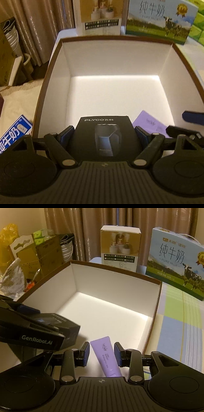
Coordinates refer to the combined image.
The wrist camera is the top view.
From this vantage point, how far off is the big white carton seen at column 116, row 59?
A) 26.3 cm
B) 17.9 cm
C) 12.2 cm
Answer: A
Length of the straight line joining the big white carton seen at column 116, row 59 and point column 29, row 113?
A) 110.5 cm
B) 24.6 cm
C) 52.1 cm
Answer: C
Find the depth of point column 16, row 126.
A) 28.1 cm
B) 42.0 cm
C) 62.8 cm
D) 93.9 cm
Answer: B
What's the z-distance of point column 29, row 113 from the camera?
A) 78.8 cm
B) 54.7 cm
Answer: B
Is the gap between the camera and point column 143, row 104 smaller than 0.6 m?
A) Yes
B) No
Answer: A
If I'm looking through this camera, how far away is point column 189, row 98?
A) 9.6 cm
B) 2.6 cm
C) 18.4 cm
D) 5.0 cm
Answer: C
